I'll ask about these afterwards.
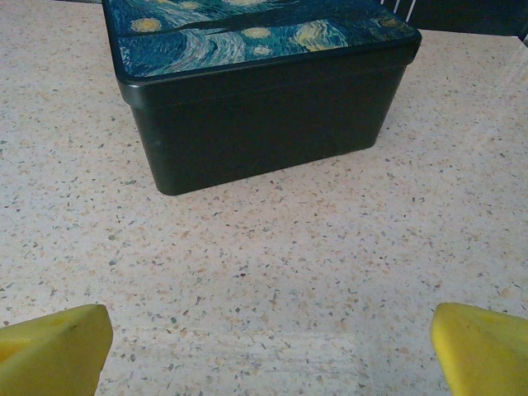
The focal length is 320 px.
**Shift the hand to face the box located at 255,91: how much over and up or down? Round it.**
1 cm to the left, then 5 cm up

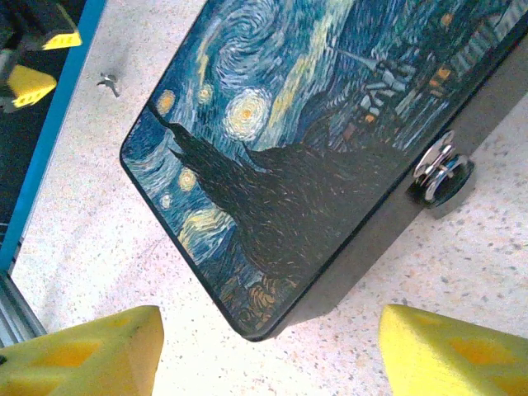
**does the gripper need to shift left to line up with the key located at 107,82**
yes

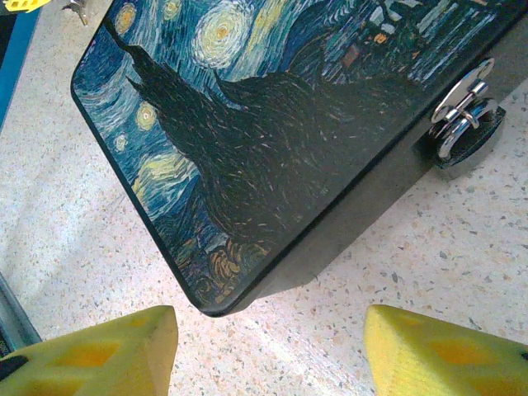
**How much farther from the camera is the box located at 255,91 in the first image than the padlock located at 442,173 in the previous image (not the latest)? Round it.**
3 cm

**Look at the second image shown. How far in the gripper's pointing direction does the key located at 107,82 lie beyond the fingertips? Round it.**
39 cm

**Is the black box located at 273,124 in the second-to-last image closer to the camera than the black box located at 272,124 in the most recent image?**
no

